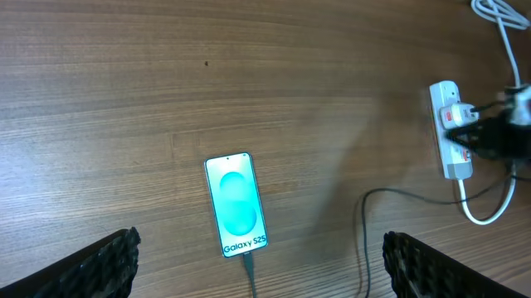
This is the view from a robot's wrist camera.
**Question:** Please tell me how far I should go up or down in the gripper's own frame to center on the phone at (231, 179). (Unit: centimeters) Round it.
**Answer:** 14 cm down.

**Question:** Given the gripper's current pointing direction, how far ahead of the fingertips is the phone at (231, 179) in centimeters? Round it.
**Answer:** Roughly 27 cm.

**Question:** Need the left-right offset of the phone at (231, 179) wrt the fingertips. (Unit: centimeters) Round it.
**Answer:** 5 cm left.

